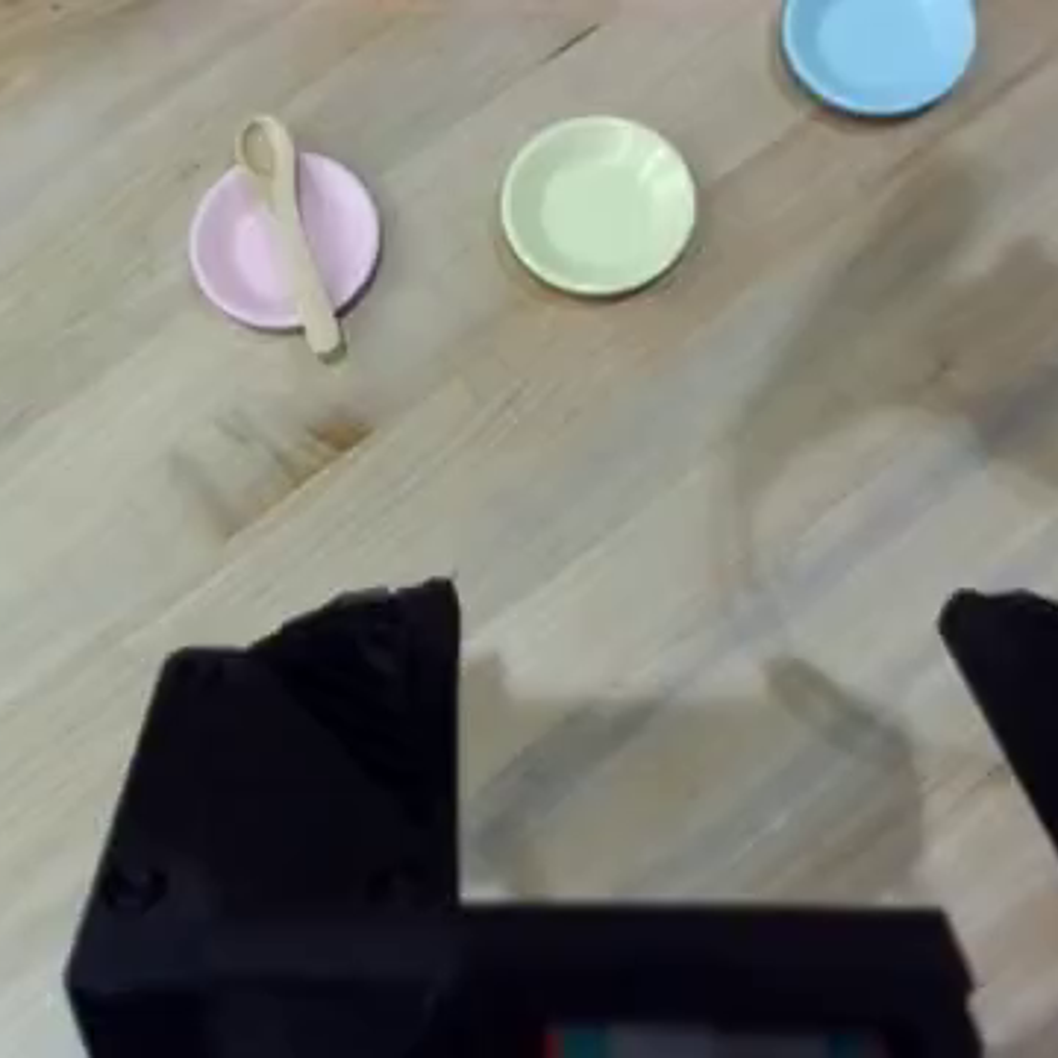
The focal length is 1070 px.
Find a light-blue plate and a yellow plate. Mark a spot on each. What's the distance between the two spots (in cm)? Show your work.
Light-blue plate: at (877, 54), depth ≈ 45.3 cm
Yellow plate: at (598, 186), depth ≈ 44.8 cm
Gap across the image ≈ 13.2 cm
Depth gap = 45.3 - 44.8 = 0.5 cm
Distance = √(gap across the image² + depth gap²) = √(13.2² + 0.5²) = 13.2 cm
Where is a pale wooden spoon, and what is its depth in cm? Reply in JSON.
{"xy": [265, 148], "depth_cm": 46.3}
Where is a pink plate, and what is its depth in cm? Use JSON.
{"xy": [230, 236], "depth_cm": 45.1}
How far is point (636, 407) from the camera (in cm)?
43.1
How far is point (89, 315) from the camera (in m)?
0.453
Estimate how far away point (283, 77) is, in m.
0.472
